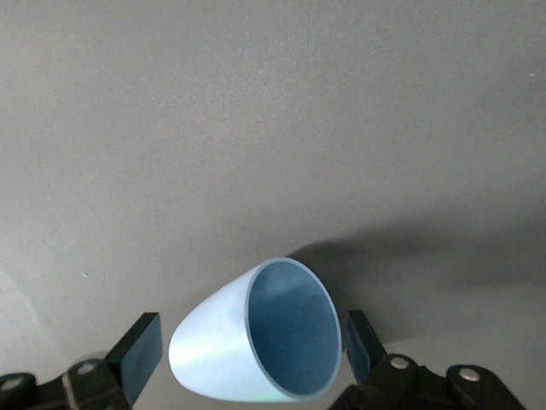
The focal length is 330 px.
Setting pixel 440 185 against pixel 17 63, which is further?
pixel 17 63

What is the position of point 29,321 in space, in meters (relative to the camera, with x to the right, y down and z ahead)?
(-0.315, 0.144, 0.420)

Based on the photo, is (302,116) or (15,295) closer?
(302,116)

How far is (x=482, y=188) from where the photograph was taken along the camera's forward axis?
163 millimetres

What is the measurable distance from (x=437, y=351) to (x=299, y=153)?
0.149 metres

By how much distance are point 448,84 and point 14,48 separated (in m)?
0.317

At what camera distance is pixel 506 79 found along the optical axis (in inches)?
5.72

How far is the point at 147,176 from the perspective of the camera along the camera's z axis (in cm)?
25.2

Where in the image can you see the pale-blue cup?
(256, 337)

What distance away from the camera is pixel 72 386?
97 mm

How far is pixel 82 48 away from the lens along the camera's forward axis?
0.235m

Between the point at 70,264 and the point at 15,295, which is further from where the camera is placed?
the point at 15,295

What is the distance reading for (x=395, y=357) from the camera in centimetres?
10.9

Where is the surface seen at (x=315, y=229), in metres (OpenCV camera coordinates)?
(0.025, 0.013, 0.209)

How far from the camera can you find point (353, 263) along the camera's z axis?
0.677 feet

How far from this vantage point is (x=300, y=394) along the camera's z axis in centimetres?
17.1

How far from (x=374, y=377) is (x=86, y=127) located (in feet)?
0.880

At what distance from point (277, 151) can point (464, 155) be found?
100mm
